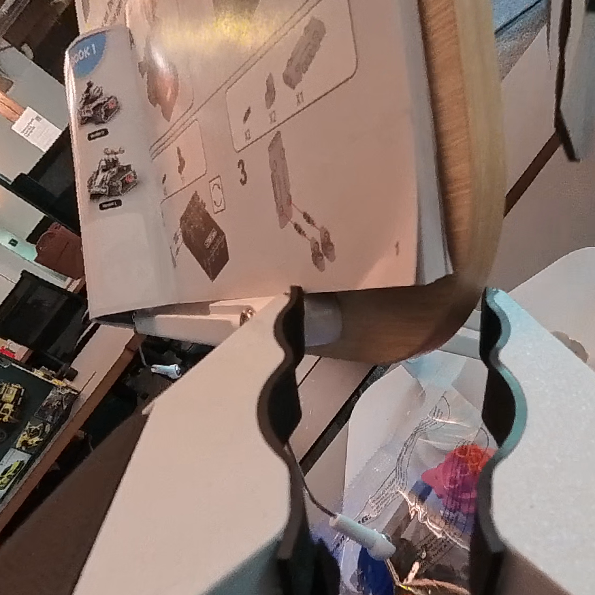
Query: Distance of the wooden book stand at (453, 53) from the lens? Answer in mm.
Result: About 104 millimeters.
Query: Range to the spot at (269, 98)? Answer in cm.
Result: 16.4 centimeters, roughly.
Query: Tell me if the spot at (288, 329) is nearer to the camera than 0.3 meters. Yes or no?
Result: yes
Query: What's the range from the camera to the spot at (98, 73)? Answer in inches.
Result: Approximately 11.8 inches.
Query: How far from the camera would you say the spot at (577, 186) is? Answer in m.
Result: The depth is 0.376 meters.
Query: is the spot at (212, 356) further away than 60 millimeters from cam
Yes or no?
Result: yes
